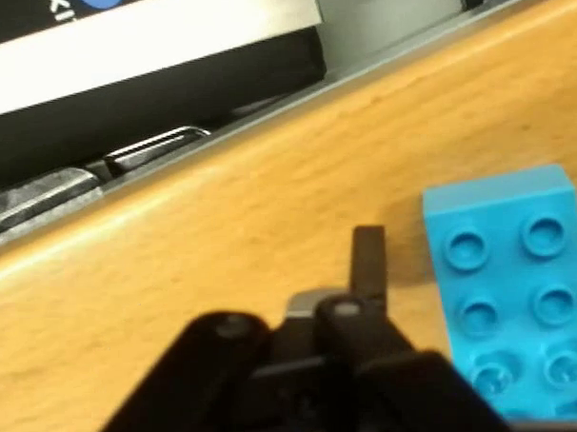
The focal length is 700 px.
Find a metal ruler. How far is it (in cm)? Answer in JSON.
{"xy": [95, 52], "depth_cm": 28.4}
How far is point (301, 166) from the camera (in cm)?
17.4
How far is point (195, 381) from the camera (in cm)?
10.2
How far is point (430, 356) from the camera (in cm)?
10.2
